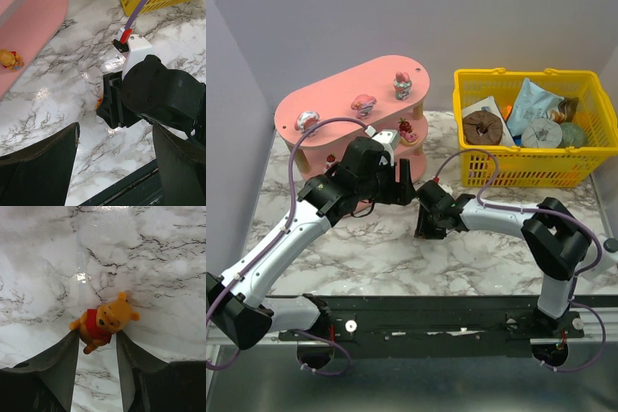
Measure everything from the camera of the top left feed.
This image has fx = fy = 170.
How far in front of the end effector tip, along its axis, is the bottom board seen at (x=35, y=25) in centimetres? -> 23.6
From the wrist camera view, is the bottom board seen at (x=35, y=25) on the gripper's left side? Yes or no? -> Yes
